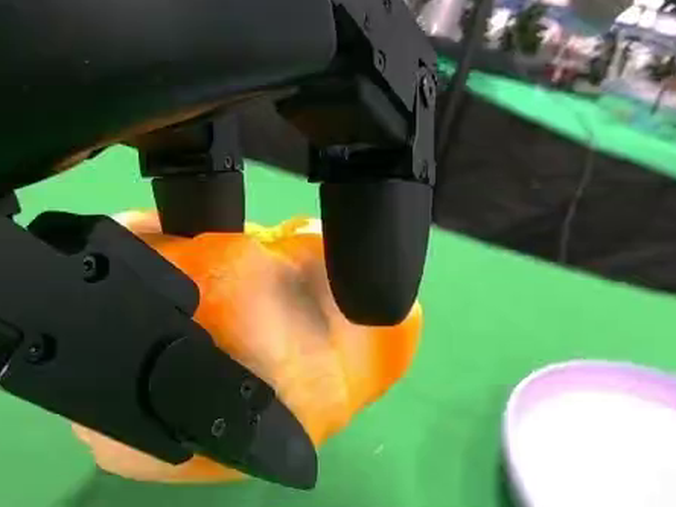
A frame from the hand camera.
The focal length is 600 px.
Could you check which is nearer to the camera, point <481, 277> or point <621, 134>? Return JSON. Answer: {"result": "point <481, 277>"}
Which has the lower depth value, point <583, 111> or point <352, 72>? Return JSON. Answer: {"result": "point <352, 72>"}
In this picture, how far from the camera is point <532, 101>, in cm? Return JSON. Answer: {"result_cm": 100.0}
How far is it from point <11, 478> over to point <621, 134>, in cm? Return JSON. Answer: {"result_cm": 93.1}
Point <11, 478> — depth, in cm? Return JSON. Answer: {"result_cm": 20.9}
